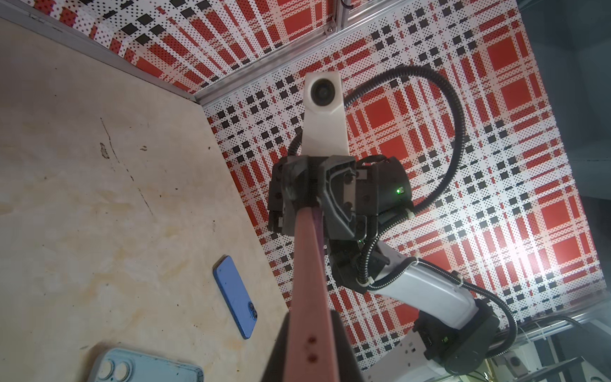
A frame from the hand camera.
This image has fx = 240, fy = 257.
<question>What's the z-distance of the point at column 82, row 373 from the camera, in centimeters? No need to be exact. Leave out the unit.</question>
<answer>22</answer>
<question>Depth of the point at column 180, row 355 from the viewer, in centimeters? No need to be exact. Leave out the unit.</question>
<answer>32</answer>
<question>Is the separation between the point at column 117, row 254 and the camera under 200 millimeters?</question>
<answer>no</answer>
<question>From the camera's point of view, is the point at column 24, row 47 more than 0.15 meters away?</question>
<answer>yes</answer>
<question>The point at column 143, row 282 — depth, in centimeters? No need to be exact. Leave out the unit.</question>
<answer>31</answer>
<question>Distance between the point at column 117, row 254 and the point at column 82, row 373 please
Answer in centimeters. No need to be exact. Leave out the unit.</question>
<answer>11</answer>
